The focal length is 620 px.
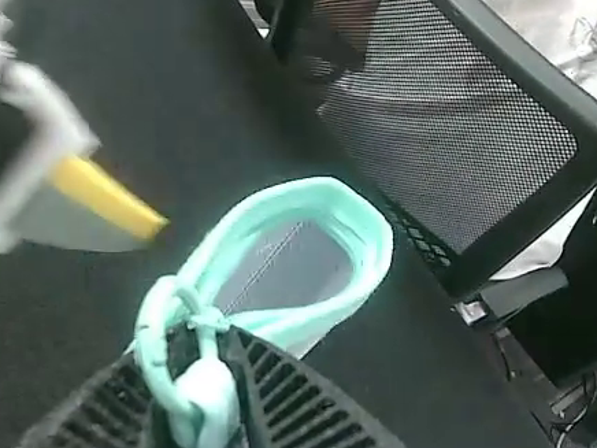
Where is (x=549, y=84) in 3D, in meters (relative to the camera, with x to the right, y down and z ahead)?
(0.188, -0.105, 0.486)

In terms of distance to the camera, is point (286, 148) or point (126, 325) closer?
point (126, 325)

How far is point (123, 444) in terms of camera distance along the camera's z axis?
0.093m

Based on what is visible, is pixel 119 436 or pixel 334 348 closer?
pixel 119 436

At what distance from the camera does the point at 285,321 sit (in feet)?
0.477

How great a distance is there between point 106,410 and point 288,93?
1.774 ft

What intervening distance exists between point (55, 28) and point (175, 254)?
0.745 ft

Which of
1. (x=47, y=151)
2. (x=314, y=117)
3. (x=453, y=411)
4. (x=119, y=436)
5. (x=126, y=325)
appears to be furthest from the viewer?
(x=314, y=117)

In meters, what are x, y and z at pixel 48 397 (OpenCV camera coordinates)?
(-0.134, 0.093, 0.323)

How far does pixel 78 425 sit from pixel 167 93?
45.9cm

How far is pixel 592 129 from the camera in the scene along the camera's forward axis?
1.552 ft

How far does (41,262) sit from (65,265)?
0.045ft

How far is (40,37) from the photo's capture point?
48.6cm

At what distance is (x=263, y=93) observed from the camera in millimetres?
594

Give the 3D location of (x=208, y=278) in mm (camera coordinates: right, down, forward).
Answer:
(-20, 12, 140)

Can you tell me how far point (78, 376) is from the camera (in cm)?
33.9

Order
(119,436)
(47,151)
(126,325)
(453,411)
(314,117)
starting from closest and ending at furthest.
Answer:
(119,436)
(47,151)
(126,325)
(453,411)
(314,117)

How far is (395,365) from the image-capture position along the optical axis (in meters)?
0.469

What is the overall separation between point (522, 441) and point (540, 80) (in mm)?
275

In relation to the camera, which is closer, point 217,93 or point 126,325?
point 126,325

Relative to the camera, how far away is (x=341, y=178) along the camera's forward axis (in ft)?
1.889

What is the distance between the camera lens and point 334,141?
1.987ft

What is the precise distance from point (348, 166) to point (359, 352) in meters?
0.201
